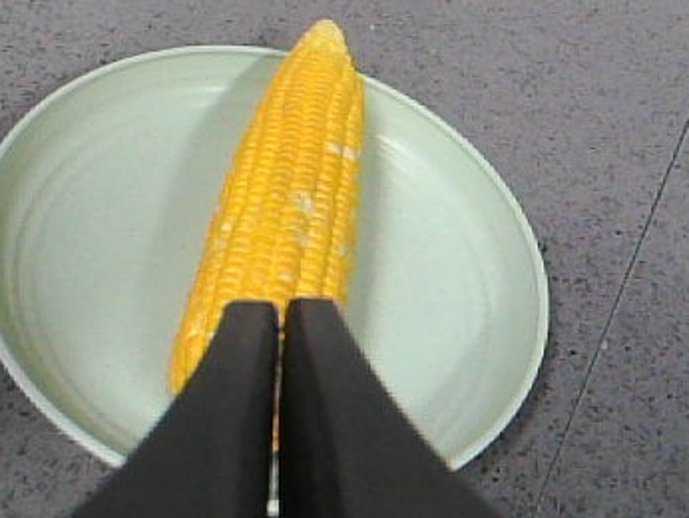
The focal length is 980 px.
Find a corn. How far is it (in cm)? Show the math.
Location: (281, 228)
Edges: (222, 197), (353, 236)
Size in pixels = √((353 − 222)² + (236 − 197)²) = 137 px
Physical size ≈ 4.5 cm
Distance = focal length × physical size / size in pixels = 980 × 4.5 / 137 = 32.2 cm
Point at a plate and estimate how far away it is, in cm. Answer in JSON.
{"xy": [96, 196], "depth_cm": 35.7}
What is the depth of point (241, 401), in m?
0.093
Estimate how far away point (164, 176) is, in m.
0.373
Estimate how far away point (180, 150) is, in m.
0.383
